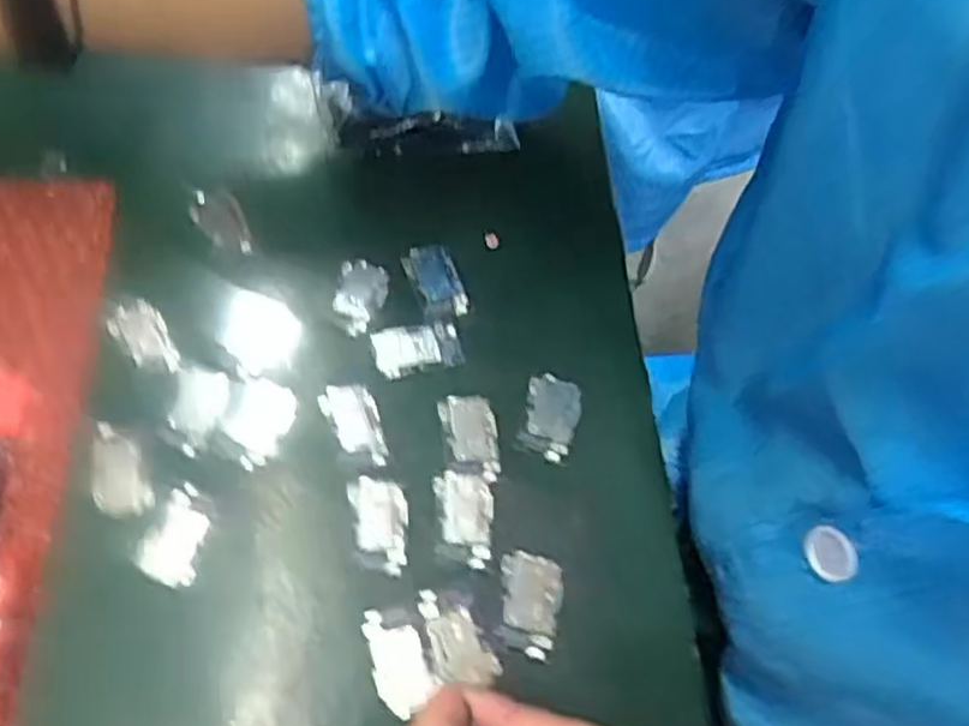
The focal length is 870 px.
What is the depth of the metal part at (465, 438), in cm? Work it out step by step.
Edge pixels: (472, 395), (489, 481)
Physical span ≈ 3.6 cm
Apparent span = √((489 − 472)² + (481 − 395)²) = 88 px
Depth = focal length × physical span / apparent span = 870 × 3.6 / 88 = 35.6 cm
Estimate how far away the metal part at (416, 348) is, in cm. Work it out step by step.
Edge pixels: (373, 358), (458, 338)
Physical span ≈ 3.9 cm
Apparent span = √((458 − 373)² + (358 − 338)²) = 87 px
Depth = focal length × physical span / apparent span = 870 × 3.9 / 87 = 39.0 cm
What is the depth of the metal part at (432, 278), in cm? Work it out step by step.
Edge pixels: (420, 246), (453, 321)
Physical span ≈ 3.8 cm
Apparent span = √((453 − 420)² + (321 − 246)²) = 82 px
Depth = focal length × physical span / apparent span = 870 × 3.8 / 82 = 40.3 cm
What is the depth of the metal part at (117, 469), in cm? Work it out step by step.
Edge pixels: (104, 422), (126, 518)
Physical span ≈ 3.9 cm
Apparent span = √((126 − 104)² + (518 − 422)²) = 98 px
Depth = focal length × physical span / apparent span = 870 × 3.9 / 98 = 34.6 cm
